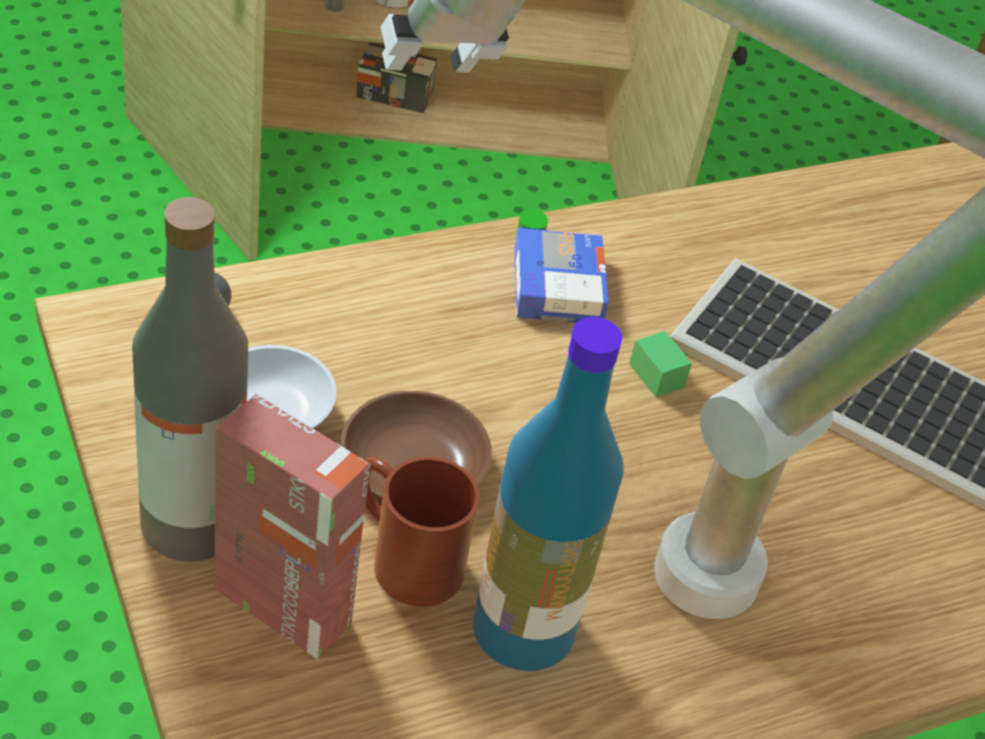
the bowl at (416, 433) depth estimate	1.263 m
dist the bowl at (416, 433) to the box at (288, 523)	0.249 m
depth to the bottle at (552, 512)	0.999 m
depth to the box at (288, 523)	1.030 m
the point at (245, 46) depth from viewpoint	2.174 m
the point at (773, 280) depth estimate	1.433 m
